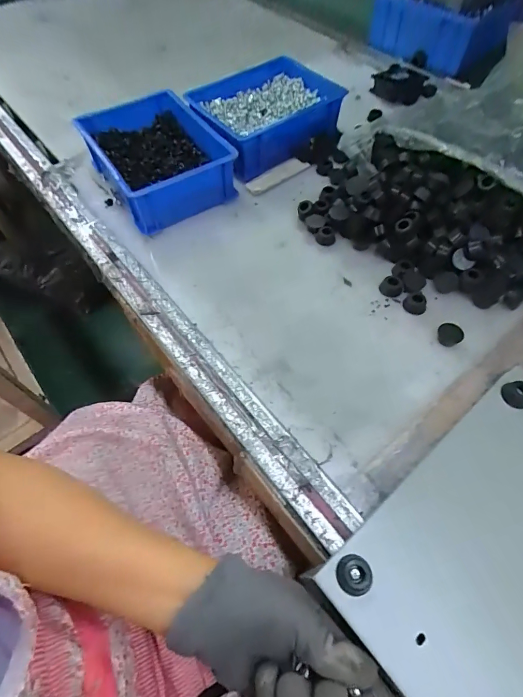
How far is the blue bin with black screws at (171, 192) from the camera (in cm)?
50.9
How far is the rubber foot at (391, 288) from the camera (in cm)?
42.4
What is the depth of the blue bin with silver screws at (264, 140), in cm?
57.0
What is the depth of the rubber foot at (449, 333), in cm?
39.1
